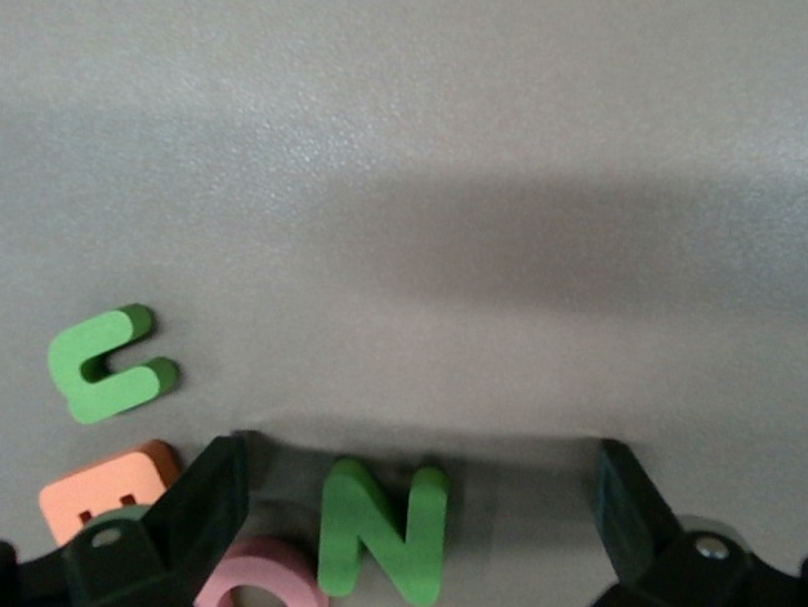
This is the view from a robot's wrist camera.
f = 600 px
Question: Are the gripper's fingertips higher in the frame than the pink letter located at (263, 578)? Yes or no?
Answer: yes

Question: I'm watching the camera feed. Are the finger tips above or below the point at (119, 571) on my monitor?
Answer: above

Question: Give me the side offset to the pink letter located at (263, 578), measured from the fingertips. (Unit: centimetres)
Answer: left: 4 cm

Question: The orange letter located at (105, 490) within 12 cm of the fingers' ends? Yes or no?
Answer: yes

